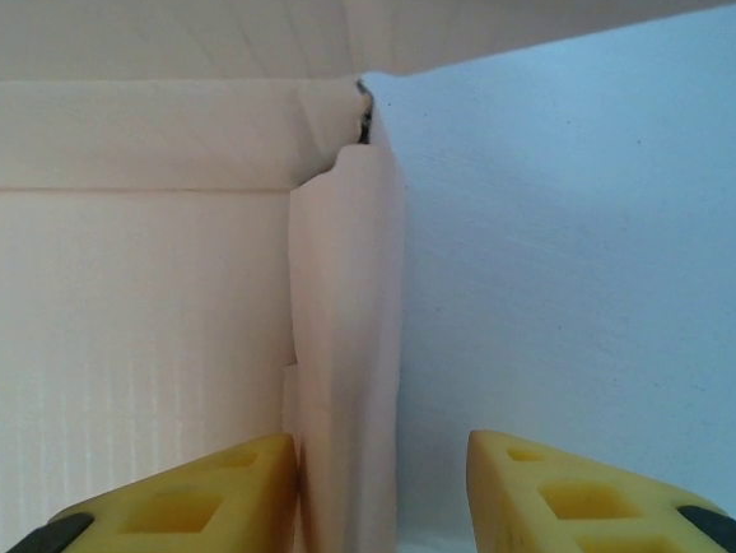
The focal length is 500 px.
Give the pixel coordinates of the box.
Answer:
[346,345]

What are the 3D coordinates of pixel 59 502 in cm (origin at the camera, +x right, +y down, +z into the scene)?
(-6.0, 4.4, 9.8)

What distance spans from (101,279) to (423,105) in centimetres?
6.8

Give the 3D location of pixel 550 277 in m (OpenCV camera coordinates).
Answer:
(0.034, 0.000, 0.092)

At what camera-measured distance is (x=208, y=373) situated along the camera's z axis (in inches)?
3.73

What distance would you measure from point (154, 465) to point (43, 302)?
0.04 metres

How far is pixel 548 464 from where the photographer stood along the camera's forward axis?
0.252ft

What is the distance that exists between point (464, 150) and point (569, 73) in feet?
0.08

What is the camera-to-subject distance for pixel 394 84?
89mm

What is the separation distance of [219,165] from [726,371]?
103mm

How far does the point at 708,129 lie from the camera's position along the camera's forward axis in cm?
8.9

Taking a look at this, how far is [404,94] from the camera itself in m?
0.09

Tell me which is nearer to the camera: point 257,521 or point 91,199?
point 257,521

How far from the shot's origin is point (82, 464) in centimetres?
9.7

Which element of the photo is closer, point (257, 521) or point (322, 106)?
point (257, 521)

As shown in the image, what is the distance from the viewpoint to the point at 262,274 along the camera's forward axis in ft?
0.31

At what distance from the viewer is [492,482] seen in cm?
7.8
